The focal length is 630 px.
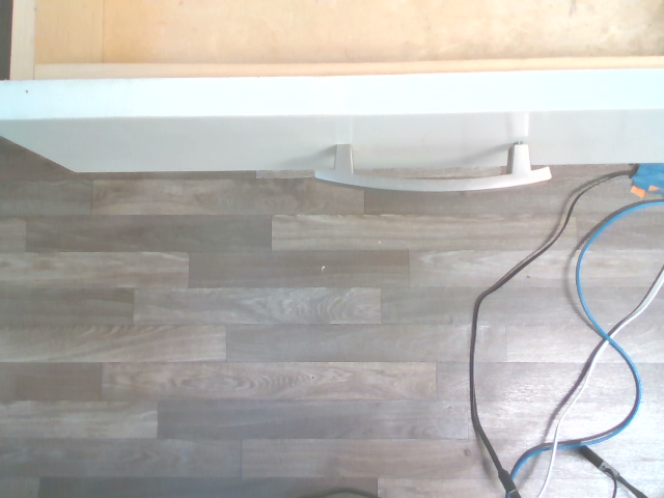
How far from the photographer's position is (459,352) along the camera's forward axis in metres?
1.117

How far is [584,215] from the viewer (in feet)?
3.694

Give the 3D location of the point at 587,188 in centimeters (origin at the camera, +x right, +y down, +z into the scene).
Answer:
(45.2, -10.1, 112.9)

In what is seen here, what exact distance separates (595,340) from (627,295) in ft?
0.323

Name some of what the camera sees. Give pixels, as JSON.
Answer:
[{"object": "handle", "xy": [431, 184]}]

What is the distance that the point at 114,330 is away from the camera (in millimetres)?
1139

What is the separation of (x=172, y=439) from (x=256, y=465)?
0.156 meters

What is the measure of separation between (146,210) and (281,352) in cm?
35.7

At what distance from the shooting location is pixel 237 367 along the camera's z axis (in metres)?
1.128

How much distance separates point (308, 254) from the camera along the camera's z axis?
1137 millimetres

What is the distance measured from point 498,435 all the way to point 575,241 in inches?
14.47

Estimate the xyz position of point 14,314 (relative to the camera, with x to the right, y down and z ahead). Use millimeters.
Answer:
(-577, 126, 1146)

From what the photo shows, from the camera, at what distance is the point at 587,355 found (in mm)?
1110

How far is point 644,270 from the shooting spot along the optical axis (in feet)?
3.662

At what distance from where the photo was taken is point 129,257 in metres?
1.146
